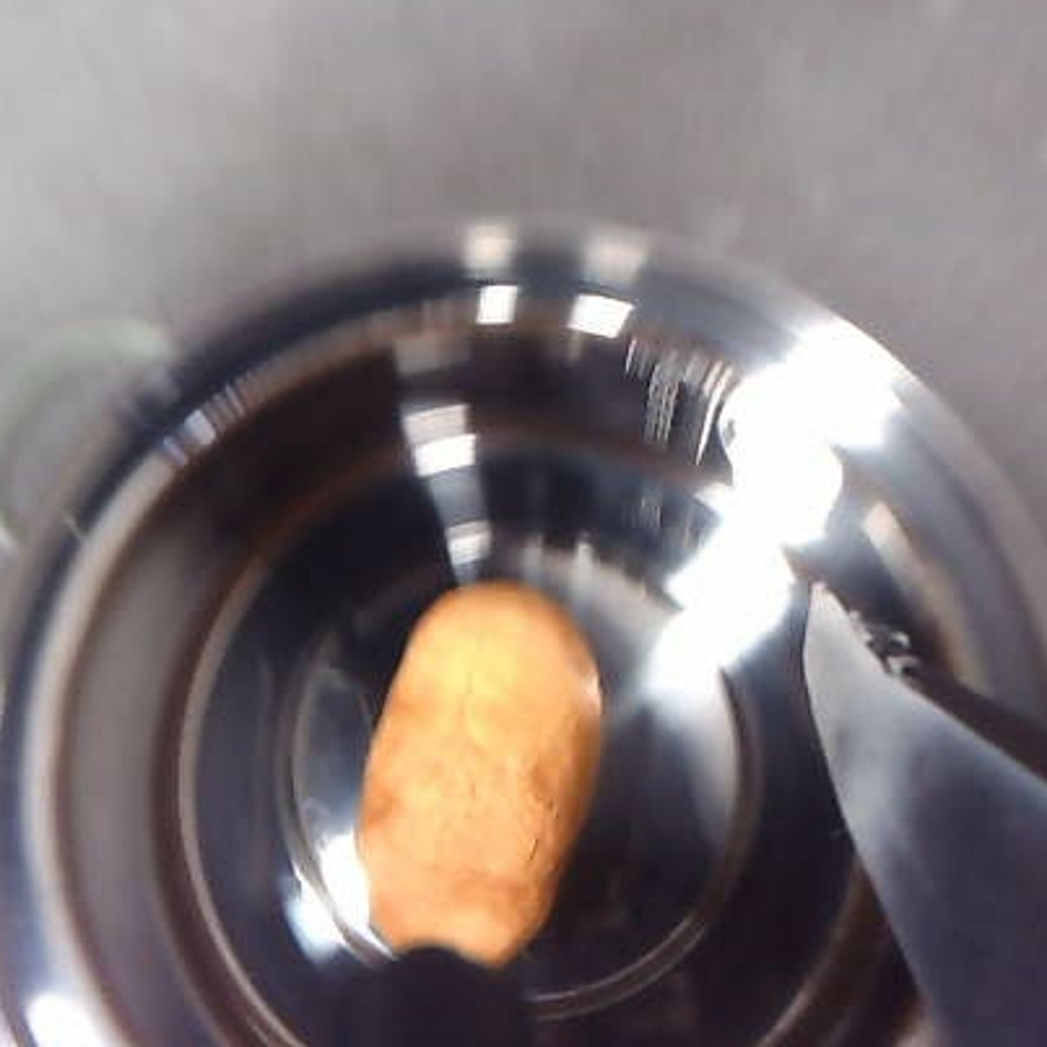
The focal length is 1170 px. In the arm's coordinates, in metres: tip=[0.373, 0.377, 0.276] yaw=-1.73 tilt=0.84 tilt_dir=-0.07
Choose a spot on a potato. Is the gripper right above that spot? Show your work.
Potato: pixel (487, 736)
Going straight down, the gripper lands at: (471, 827)
Gap right in the image ~ 0.004 m
Gap up in the image ~ 0.019 m
Image right, in the arm's axes = (cos(yaw), sin(yaw)) = (cos(-1.73), sin(-1.73)) = (-0.159, -0.987)
Image up, in the arm's axes = (-sin(yaw), cos(yaw)) = (0.987, -0.159)
Move = gap right * image right + gap up * image up = 0.004 * (-0.159, -0.987) + 0.019 * (0.987, -0.159) = (0.018, -0.007) m
New position = tip + move = (0.373, 0.377) + (0.018, -0.007) = (0.391, 0.370) m
Distance to move = sqrt(0.018**2 + (-0.007)**2) = 0.019 m
Lined up (within 0.02 m)? 0.019 < 0.02, so yes
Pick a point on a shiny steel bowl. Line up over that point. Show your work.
Shiny steel bowl: pixel (627, 429)
Going straight down, the gripper lands at: (471, 827)
Gap right in the image ~ 0.045 m
Gap up in the image ~ 0.106 m
Image right, in the arm's axes = (cos(yaw), sin(yaw)) = (cos(-1.73), sin(-1.73)) = (-0.159, -0.987)
Image up, in the arm's axes = (-sin(yaw), cos(yaw)) = (0.987, -0.159)
Move = gap right * image right + gap up * image up = 0.045 * (-0.159, -0.987) + 0.106 * (0.987, -0.159) = (0.097, -0.061) m
New position = tip + move = (0.373, 0.377) + (0.097, -0.061) = (0.470, 0.316) m
Distance to move = sqrt(0.097**2 + (-0.061)**2) = 0.115 m
Lined up before moving (within 0.02 m)? 0.115 >= 0.02, so no
